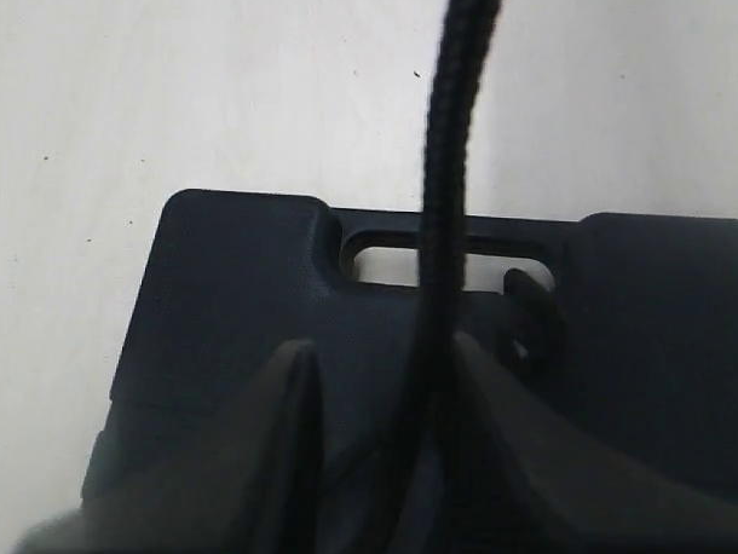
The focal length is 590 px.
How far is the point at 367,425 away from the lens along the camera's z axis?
0.219m

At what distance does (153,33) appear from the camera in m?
0.376

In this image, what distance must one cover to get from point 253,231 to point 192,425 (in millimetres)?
80

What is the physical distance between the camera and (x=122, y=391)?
23.7 cm

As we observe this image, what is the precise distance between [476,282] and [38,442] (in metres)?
0.227

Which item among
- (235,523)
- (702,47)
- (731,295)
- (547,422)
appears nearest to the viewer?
(235,523)

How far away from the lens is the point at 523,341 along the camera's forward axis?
0.727 feet

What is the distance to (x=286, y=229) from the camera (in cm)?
24.9

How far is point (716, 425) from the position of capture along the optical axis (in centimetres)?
20.4

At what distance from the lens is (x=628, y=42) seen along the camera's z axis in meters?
0.324

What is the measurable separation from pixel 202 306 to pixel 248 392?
15.6 cm

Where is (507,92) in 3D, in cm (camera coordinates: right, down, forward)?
(7.7, -10.2, 32.6)

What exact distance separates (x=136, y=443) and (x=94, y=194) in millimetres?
172

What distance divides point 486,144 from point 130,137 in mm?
208

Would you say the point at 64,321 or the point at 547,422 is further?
the point at 64,321

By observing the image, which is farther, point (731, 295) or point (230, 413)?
point (731, 295)

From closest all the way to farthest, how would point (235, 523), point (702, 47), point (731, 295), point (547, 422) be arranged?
1. point (235, 523)
2. point (547, 422)
3. point (731, 295)
4. point (702, 47)

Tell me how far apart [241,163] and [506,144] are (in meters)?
0.147

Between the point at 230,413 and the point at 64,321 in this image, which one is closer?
the point at 230,413

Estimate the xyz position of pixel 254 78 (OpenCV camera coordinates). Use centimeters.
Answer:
(-6.8, -11.9, 35.3)

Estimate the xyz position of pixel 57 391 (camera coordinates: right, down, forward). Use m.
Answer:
(-0.157, 0.057, 0.307)

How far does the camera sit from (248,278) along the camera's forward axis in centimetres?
24.4

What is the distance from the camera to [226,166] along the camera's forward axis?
0.336 m
